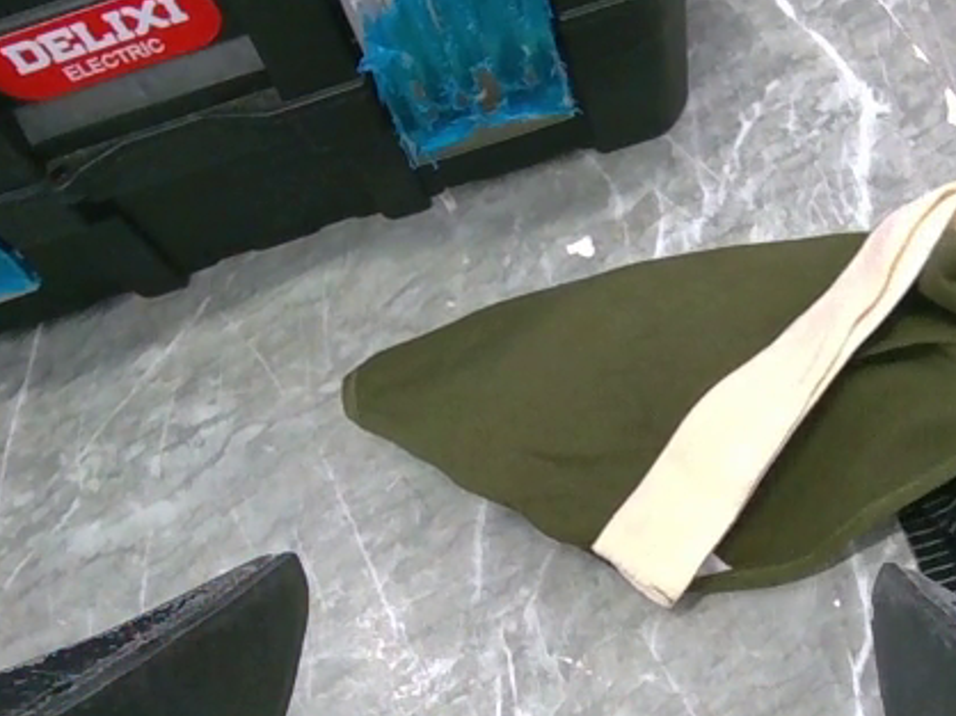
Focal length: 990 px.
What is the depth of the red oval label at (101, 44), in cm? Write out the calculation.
Actual span ~ 2.3 cm
Endpoints: (90, 8), (113, 79)
Span in pixels = sqrt((113 - 90)**2 + (79 - 8)**2) = 75 px
Depth = focal length * actual span / span in pixels = 990 * 2.3 / 75 = 30.4 cm
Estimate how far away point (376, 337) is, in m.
0.435
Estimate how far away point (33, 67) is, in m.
0.324
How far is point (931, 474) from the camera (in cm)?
33.8
